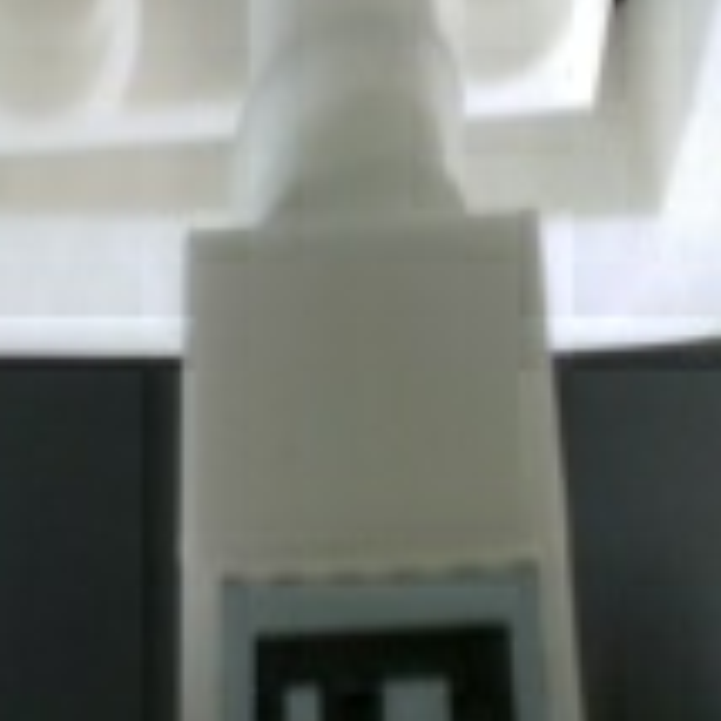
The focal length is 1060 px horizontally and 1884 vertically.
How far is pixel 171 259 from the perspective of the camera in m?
0.176

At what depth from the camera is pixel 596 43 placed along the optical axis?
16.4 cm

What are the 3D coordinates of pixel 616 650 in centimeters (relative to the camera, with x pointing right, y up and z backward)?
(7.2, -4.6, -30.1)

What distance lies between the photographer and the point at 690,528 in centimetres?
27.6

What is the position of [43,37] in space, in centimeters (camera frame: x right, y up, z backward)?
(-5.0, 2.8, -16.7)

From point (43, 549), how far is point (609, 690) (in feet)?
0.532

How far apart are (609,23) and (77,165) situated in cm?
9.4

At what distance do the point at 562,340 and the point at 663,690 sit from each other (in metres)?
0.142

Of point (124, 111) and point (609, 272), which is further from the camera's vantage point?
point (609, 272)

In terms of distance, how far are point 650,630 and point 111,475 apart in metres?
0.150

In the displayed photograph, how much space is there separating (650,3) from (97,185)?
0.310 ft

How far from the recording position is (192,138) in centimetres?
16.5

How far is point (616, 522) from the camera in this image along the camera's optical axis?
273 millimetres

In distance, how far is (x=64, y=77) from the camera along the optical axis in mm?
163

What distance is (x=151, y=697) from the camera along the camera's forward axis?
296 mm

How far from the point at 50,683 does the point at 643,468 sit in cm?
16.1

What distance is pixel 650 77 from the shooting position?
186 mm

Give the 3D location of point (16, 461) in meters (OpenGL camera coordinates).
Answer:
(-0.080, -0.013, -0.244)

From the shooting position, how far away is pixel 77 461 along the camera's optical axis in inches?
9.66
